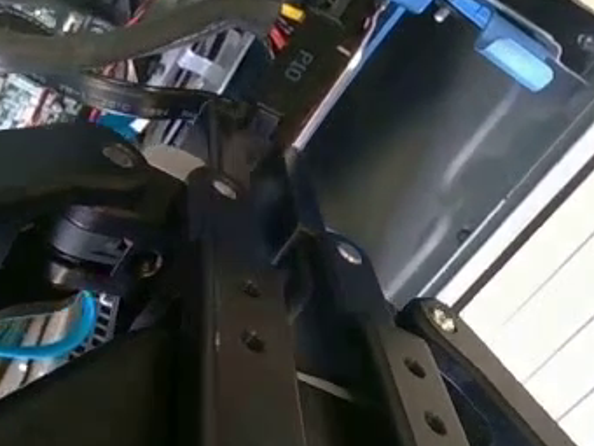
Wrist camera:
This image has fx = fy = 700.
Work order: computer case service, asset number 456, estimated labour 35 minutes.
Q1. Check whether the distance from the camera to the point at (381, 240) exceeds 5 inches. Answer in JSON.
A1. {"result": true}

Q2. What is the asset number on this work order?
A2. The asset number is 456.

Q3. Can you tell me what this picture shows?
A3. It shows a close-up of black gripper fingers reaching into an open computer case with cables, electronics and blue plastic parts.

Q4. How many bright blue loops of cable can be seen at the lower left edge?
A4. There is one bright blue loop of cable at the lower left edge.

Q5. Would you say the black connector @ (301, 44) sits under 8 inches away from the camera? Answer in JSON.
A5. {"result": true}

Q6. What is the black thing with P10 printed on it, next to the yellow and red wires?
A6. It looks like a black cable connector labelled P10.

